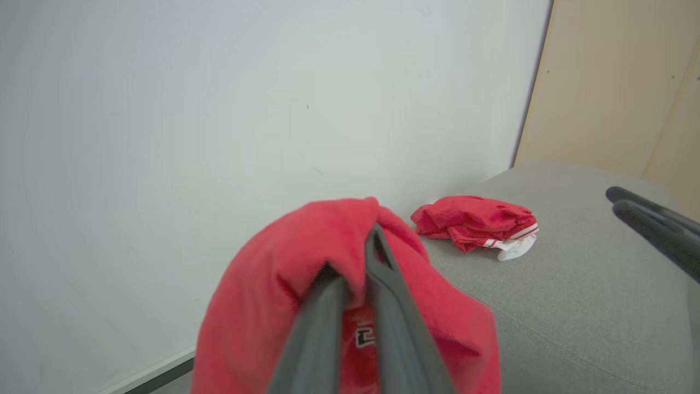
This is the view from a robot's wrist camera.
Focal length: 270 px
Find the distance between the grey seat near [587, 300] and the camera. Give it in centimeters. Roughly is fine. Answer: 41 cm
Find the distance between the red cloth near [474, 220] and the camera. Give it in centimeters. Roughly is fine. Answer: 50 cm
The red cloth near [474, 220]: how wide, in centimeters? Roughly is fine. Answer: 10 cm
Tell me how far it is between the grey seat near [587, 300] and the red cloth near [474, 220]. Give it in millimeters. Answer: 208 mm
